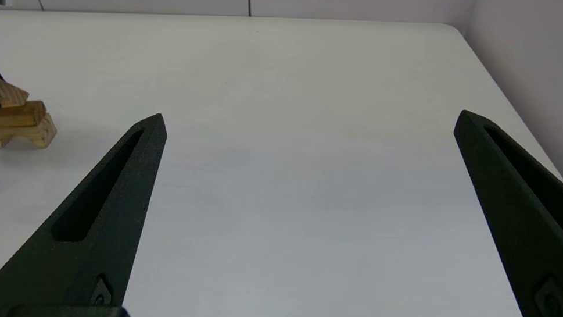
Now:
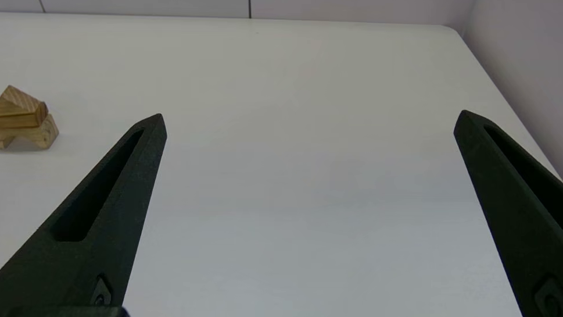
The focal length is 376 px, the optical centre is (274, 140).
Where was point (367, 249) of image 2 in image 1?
[368, 250]
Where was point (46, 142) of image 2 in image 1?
[44, 141]
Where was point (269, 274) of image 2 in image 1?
[269, 275]
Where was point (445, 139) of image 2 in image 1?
[446, 140]
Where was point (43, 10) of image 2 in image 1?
[42, 7]
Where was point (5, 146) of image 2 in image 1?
[2, 145]
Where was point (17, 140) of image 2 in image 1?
[15, 139]
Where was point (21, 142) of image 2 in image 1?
[18, 141]
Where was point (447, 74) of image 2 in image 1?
[447, 73]
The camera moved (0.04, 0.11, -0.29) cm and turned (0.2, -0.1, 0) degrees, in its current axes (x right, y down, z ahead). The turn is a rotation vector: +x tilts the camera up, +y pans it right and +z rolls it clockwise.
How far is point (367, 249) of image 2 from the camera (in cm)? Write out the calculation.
Match in image 1: (368, 250)
Lens distortion: small
Without the rotation = (368, 250) rotated by (-0.2, 0.1, 0) degrees = (369, 251)
Parallax in x = 369 - 367 = 2 px, too small to triangulate
Estimated depth ≈ 30.8 cm
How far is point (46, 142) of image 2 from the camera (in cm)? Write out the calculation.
Match in image 1: (44, 141)
Lens distortion: small
Without the rotation = (44, 141) rotated by (-0.2, 0.1, 0) degrees = (45, 142)
Parallax in x = 45 - 46 = -1 px, too small to triangulate
Estimated depth ≈ 39.7 cm
